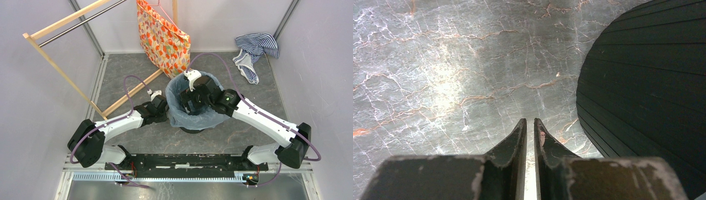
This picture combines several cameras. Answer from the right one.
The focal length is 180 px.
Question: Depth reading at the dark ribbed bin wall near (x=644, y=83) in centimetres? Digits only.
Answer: 10.9

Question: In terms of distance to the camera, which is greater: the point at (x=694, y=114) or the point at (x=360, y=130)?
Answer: point at (x=360, y=130)

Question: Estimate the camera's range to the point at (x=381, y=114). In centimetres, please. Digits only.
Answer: 15.4

